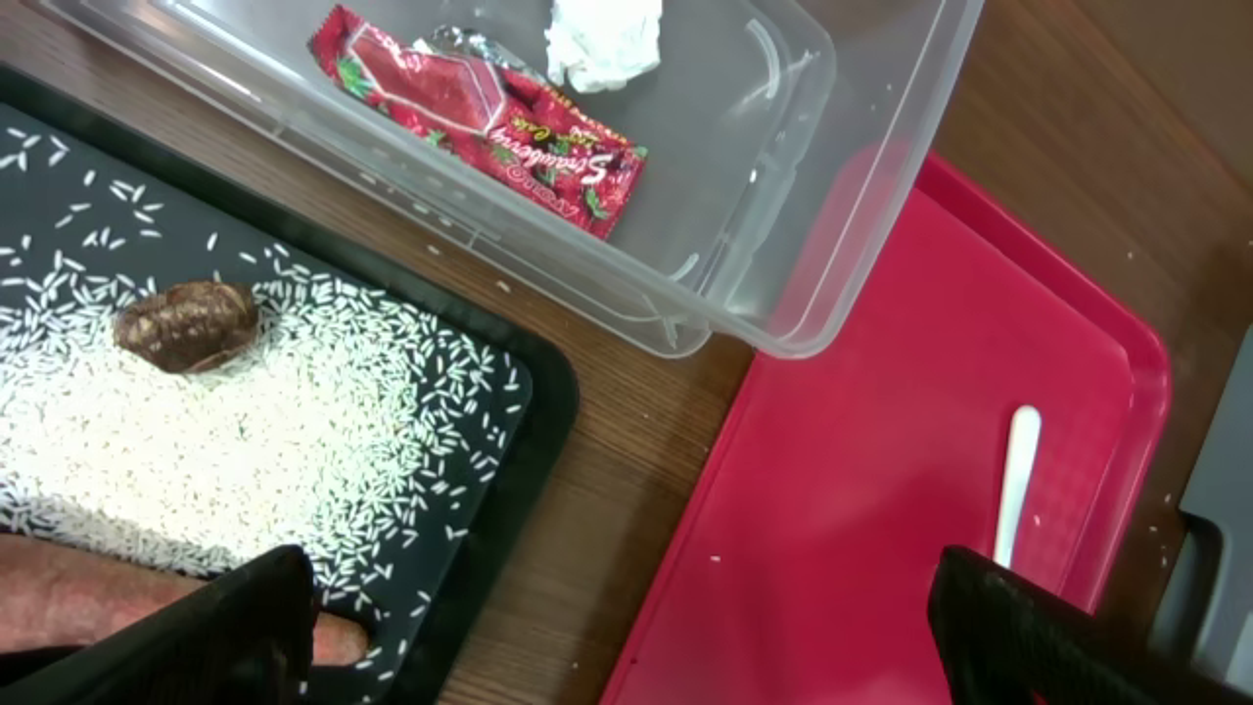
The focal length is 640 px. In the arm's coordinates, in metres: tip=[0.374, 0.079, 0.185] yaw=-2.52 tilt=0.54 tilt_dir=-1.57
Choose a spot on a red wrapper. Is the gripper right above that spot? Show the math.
Red wrapper: at (490, 120)
Where the gripper would land: (479, 419)
Offset right in the picture ≈ 0.002 m
Offset up in the picture ≈ 0.126 m
Picture right, in the arm's axes = (cos(yaw), sin(yaw)) = (cos(-2.52), sin(-2.52)) = (-0.813, -0.582)
Picture up, in the arm's axes = (-sin(yaw), cos(yaw)) = (0.582, -0.813)
Move = offset right · picture right + offset up · picture up = 0.002 · (-0.813, -0.582) + 0.126 · (0.582, -0.813) = (0.072, -0.104) m
Goal = tip + move = (0.374, 0.079) + (0.072, -0.104) = (0.446, -0.025) m
Length of the move = √(0.072² + (-0.104)²) = 0.126 m
Lined up (within 0.02 m)? 0.126 ≥ 0.02, so no
